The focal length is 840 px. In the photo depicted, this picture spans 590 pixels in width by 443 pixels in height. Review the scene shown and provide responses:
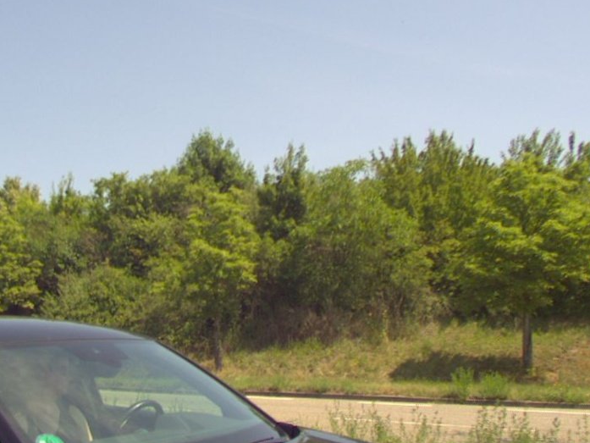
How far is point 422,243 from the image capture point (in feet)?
105

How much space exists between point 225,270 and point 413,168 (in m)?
11.3

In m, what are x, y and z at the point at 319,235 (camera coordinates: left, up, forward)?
(-0.76, -0.49, 31.08)

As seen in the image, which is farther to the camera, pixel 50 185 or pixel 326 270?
pixel 50 185

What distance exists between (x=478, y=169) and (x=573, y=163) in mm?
6841

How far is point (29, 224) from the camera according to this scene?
3460 centimetres

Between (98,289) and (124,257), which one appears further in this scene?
(124,257)

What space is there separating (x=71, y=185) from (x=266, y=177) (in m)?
12.6

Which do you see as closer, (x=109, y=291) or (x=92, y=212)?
(x=109, y=291)

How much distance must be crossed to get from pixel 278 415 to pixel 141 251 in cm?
3147

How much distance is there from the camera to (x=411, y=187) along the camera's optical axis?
33.4 meters

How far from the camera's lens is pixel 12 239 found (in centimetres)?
3229

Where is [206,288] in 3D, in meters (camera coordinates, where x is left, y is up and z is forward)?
(3.23, -2.35, 31.21)

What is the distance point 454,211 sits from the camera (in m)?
33.1

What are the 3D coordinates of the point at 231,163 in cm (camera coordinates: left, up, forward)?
(304, 262, 4057)

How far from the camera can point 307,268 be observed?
29.9m

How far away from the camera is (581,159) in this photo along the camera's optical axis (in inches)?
1539

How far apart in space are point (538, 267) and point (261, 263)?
32.8 ft

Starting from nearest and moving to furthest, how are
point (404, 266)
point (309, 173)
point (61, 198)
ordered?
point (404, 266), point (309, 173), point (61, 198)

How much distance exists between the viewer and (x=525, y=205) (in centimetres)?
2665

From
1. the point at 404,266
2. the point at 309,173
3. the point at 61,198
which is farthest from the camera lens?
the point at 61,198

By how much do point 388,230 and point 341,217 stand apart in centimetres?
314

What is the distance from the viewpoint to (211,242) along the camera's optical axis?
1155 inches
